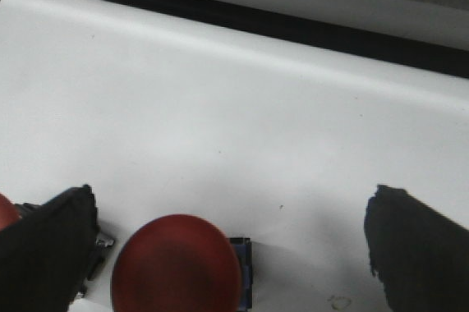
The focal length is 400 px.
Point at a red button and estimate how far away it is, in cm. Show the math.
Position in the image: (177, 278)
Endpoints: (112, 275), (240, 275)
Apparent size = 240 - 112 = 128 px
Real size ≈ 3.7 cm
Distance = focal length × real size / apparent size = 400 × 3.7 / 128 = 11.6 cm
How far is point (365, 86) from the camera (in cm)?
20.6
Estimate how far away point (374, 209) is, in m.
0.103
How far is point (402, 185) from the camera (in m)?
0.188
